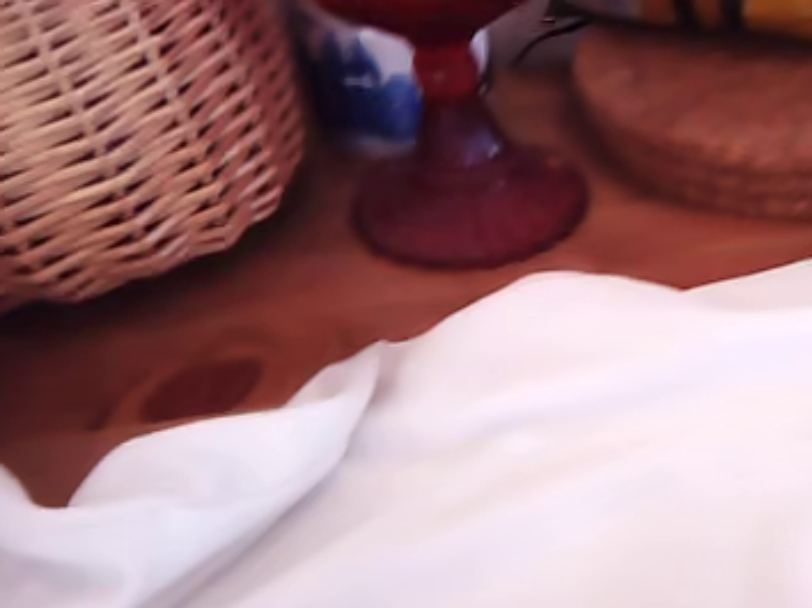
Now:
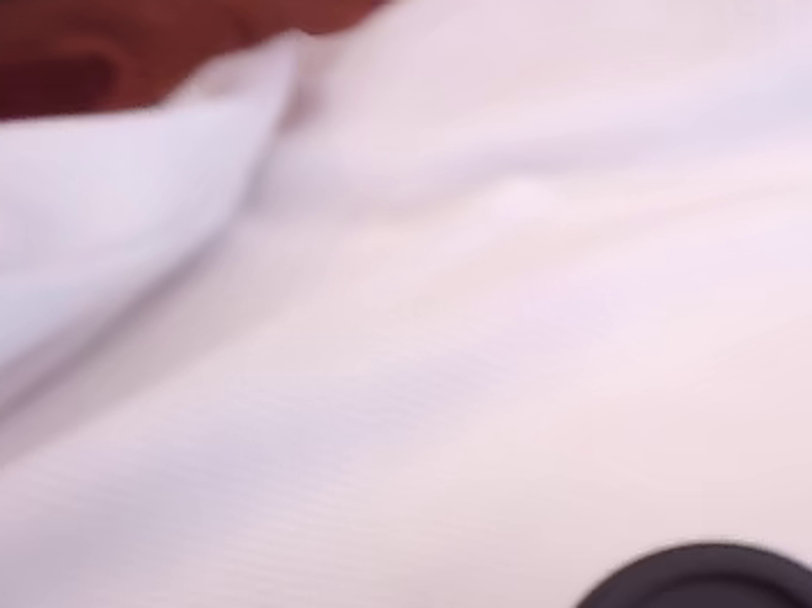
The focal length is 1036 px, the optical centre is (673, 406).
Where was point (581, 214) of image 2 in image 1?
[553, 453]
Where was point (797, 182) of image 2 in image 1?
[693, 426]
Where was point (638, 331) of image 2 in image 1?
[584, 525]
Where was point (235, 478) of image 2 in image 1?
out of view
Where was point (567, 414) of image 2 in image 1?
[537, 577]
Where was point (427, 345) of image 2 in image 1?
[453, 537]
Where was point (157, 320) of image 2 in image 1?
[293, 527]
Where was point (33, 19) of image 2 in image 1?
[208, 336]
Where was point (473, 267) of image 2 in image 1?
[483, 488]
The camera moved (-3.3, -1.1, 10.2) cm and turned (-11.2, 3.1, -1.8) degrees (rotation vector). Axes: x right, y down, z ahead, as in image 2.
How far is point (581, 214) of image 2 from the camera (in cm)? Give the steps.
Same point in image 1: (553, 453)
Lens distortion: small
With the camera's turn undone = (553, 453) rotated by (11.2, -3.1, 1.8) degrees = (496, 244)
Parallax in x = 496 - 581 = -85 px
Pixels from centre = 496 - 673 = -177 px
Depth = (focal length * move right - pixels from centre * move ahead) / parallax = (1036 * (-3.3) - (-177) * 10.2) / (-85) = (-3418.8 - (-1805.4)) / (-85) = -1613.4 / (-85) = 19.0 cm
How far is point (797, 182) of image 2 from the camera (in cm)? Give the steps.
Same point in image 1: (693, 426)
Lens distortion: small
With the camera's turn undone = (693, 426) rotated by (11.2, -3.1, 1.8) degrees = (639, 221)
Parallax in x = 639 - 797 = -158 px
Pixels from centre = 639 - 673 = -34 px
Depth = (focal length * move right - pixels from centre * move ahead) / parallax = (1036 * (-3.3) - (-34) * 10.2) / (-158) = (-3418.8 - (-346.8)) / (-158) = -3072 / (-158) = 19.4 cm
